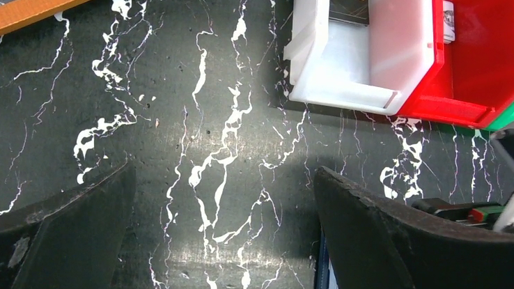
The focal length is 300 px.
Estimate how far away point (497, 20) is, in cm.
33.5
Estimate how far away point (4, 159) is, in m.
0.258
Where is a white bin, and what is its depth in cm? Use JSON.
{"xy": [361, 65], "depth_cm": 35.0}
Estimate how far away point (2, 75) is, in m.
0.266
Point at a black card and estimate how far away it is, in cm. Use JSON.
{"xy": [348, 3], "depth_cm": 34.7}
